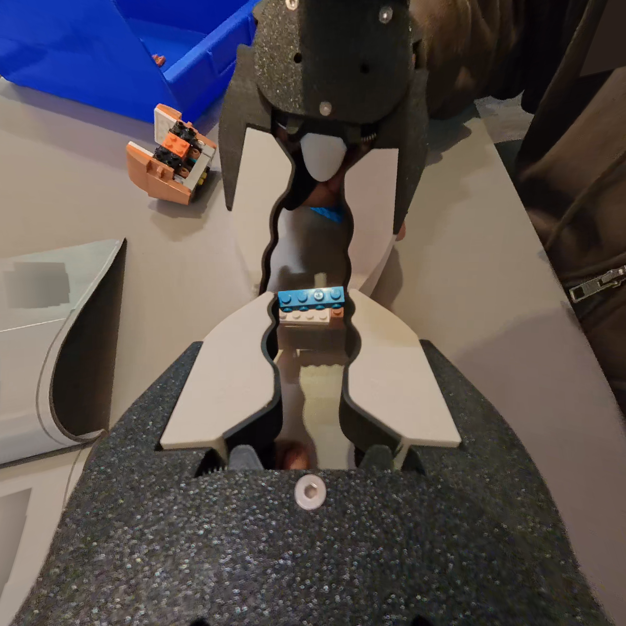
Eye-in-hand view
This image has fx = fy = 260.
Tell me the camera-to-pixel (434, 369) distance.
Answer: 8.1 centimetres
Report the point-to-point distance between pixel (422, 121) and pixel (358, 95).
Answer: 3.3 centimetres
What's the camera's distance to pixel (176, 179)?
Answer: 21.3 centimetres
